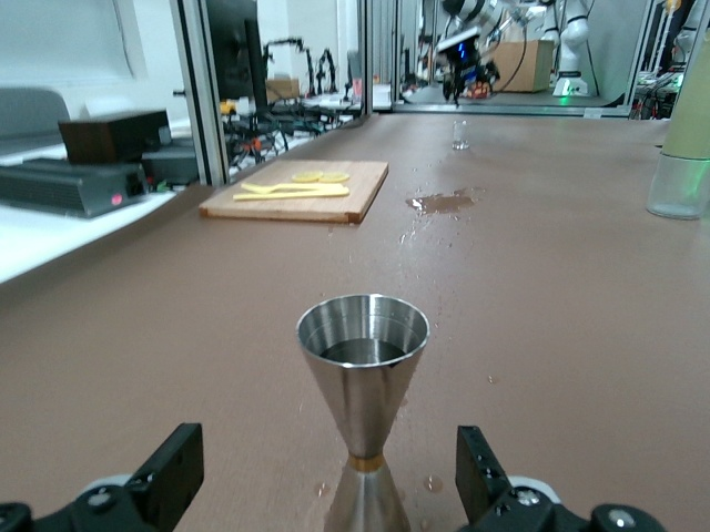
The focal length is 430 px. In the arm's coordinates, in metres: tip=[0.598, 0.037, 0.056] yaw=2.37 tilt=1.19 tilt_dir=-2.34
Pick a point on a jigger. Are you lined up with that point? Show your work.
Jigger: pixel (363, 343)
Going straight down, the gripper lands at: (331, 433)
Error right in the picture ~ 0.013 m
Error up in the picture ~ 0.025 m
Picture right, in the arm's axes = (cos(yaw), sin(yaw)) = (cos(2.37), sin(2.37)) = (-0.717, 0.697)
Picture up, in the arm's axes = (-sin(yaw), cos(yaw)) = (-0.697, -0.717)
Move = error right * picture right + error up * picture up = 0.013 * (-0.717, 0.697) + 0.025 * (-0.697, -0.717) = (-0.027, -0.009) m
Goal = tip + move = (0.598, 0.037) + (-0.027, -0.009) = (0.571, 0.028) m
Length of the move = sqrt((-0.027)**2 + (-0.009)**2) = 0.028 m
Lined up (within 0.02 m)? 0.028 >= 0.02, so no
